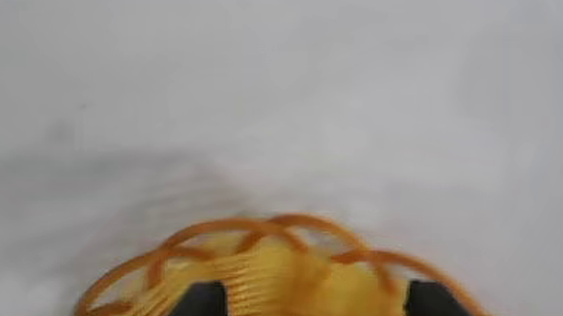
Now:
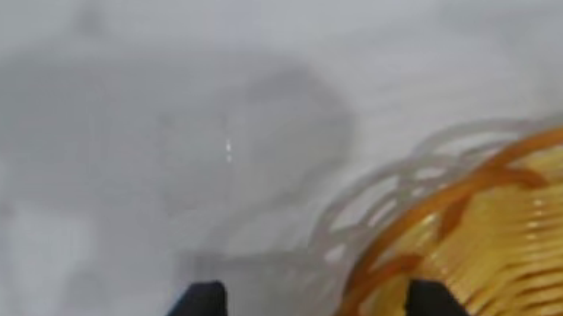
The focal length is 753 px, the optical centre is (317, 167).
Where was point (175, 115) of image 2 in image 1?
out of view
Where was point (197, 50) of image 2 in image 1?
[10, 158]
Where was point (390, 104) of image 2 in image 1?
[155, 203]
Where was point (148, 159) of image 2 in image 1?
out of view
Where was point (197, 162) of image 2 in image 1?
[3, 243]
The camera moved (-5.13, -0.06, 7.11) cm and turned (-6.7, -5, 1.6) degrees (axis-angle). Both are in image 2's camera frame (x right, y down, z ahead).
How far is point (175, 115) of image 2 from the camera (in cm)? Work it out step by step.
Match in image 1: out of view, so can't triangulate
Depth ~ 19.2 cm
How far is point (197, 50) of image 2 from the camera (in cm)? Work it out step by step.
Match in image 1: (10, 158)
Lens distortion: small
Without the rotation = (10, 158) rotated by (6.7, 5, -1.6) degrees = (81, 79)
Parallax in x = 81 - 197 = -116 px
Pixels from centre = 81 - 317 = -236 px
Depth = (focal length * move right - pixels from centre * move ahead) / parallax = (753 * (-5.13) - (-236) * 7.11) / (-116) = (-3862.89 - (-1677.96)) / (-116) = -2184.93 / (-116) = 18.8 cm
